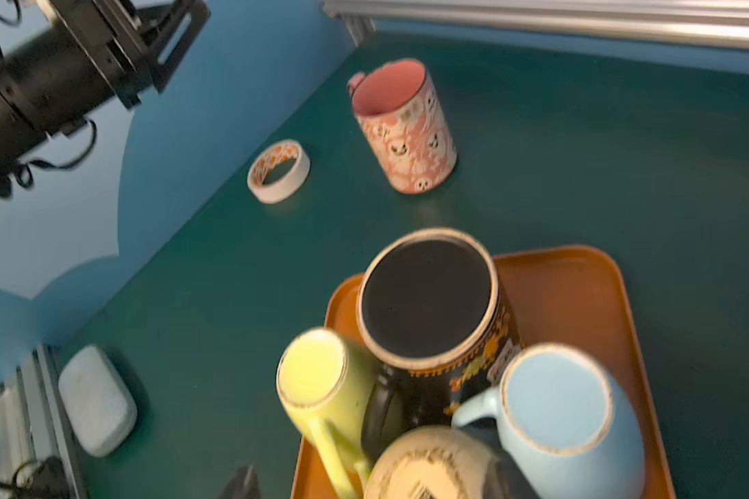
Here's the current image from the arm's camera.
Query: Distance of the blue mug seen at (557, 404) from the gripper fingertips?
Result: approximately 19.5 centimetres
Query: Distance of the pink ghost mug seen at (397, 107) from the gripper fingertips?
Result: approximately 41.4 centimetres
